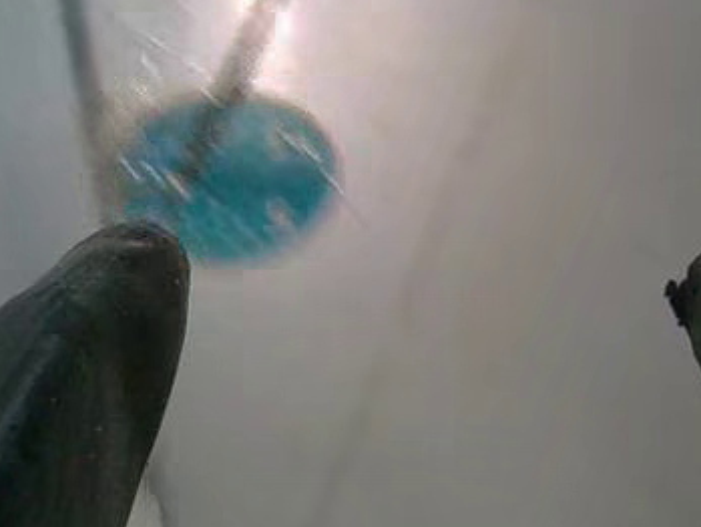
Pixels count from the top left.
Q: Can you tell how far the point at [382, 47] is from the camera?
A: About 11.4 inches.
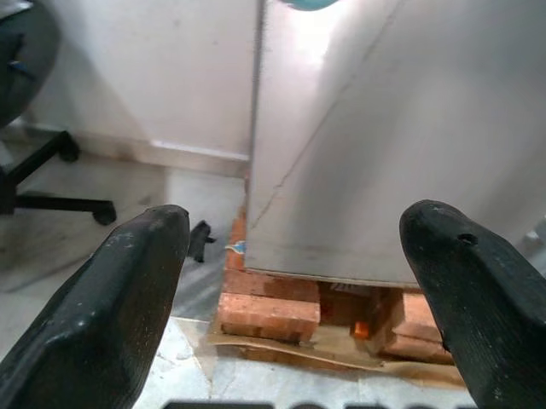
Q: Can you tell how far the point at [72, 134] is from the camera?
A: About 44.2 inches.
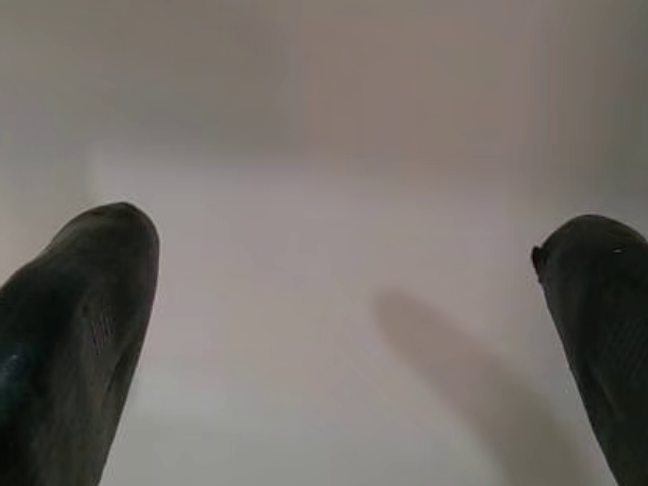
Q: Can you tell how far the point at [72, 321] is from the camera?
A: About 2.6 inches.
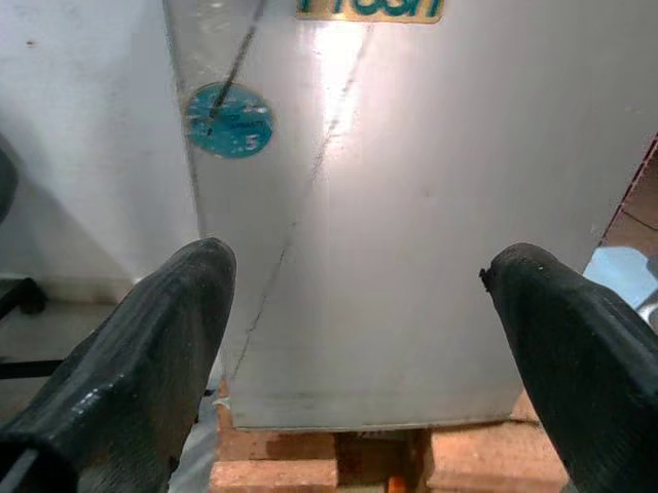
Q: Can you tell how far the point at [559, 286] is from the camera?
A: About 3.1 inches.
